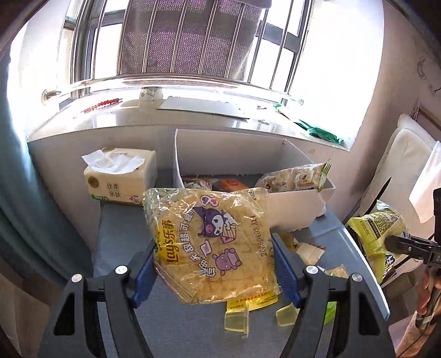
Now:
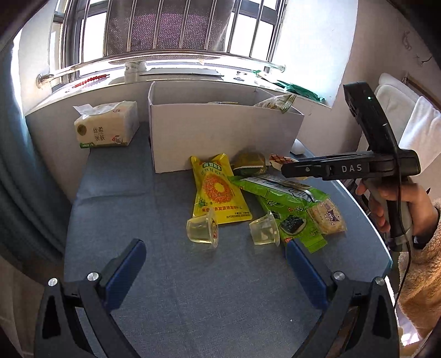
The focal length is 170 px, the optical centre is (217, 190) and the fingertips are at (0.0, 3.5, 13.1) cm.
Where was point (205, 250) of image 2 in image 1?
[236, 335]
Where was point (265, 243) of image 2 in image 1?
[288, 325]
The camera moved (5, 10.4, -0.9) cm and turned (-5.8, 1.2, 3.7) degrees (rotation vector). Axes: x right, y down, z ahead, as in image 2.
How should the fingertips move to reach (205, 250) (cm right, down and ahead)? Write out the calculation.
Match in image 1: (236, 335)
Lens distortion: too large to triangulate
Depth ~ 19.6 cm
Right of the camera ~ -1.5 cm
Down from the camera ~ 7.2 cm
Offset = (right, down, depth) - fingertips = (-1.5, 7.2, 19.6) - (0.0, 3.5, 13.1) = (-1.5, 3.7, 6.5) cm
If I closed now, would that point be between the fingertips? no
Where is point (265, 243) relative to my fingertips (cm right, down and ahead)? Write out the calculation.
Match in image 1: (288, 325)
Lens distortion: too large to triangulate
Depth ~ 20.2 cm
Right of the camera ~ 6.1 cm
Down from the camera ~ 6.7 cm
Offset = (right, down, depth) - fingertips = (6.1, 6.7, 20.2) - (0.0, 3.5, 13.1) = (6.1, 3.2, 7.1) cm
If I closed now, would that point be between the fingertips? no
